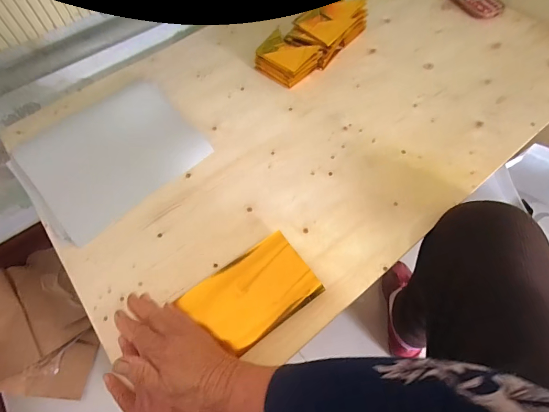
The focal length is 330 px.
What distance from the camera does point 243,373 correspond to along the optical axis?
0.327m

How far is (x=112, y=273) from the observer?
471 mm

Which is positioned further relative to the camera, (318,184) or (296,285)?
(318,184)

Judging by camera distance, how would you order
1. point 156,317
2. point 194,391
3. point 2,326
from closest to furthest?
point 194,391
point 156,317
point 2,326

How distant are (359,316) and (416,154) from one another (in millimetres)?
469

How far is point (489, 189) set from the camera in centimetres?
76.9

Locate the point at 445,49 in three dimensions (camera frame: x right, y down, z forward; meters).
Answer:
(0.351, -0.323, 0.664)

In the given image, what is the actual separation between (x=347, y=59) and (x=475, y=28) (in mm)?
302

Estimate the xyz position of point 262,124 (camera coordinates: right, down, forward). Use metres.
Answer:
(-0.022, -0.146, 0.591)

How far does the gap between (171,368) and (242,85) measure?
0.509 meters

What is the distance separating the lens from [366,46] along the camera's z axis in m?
0.676

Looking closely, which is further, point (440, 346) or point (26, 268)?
point (26, 268)

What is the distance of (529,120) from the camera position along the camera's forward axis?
55.7cm

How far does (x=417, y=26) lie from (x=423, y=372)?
2.370ft

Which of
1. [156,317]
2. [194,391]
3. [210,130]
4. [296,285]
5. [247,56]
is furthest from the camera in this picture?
[247,56]

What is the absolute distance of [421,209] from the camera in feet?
1.582

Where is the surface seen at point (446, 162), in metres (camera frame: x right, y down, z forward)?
(0.280, -0.071, 0.526)

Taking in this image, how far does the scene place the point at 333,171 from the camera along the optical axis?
526 mm

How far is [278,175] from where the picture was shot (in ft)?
1.747

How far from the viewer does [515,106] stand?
0.577m

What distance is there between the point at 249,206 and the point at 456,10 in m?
0.666

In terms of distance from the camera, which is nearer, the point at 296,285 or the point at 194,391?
the point at 194,391

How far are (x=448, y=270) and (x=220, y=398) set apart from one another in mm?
314
